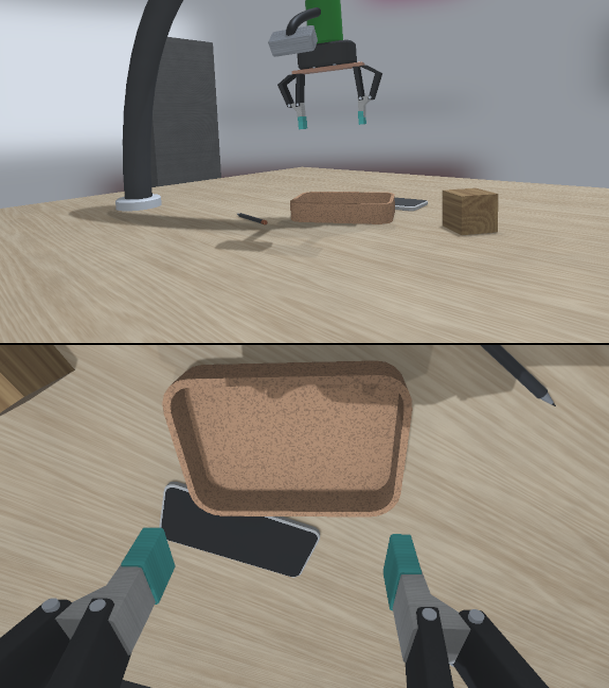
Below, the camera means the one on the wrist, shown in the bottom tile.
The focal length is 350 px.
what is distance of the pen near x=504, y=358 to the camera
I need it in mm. 231 millimetres
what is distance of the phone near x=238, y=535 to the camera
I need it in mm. 351 millimetres
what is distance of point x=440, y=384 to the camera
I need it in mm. 252 millimetres
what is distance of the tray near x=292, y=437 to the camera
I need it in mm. 285 millimetres
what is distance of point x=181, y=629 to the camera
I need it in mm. 480 millimetres
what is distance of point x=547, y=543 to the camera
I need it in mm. 335 millimetres
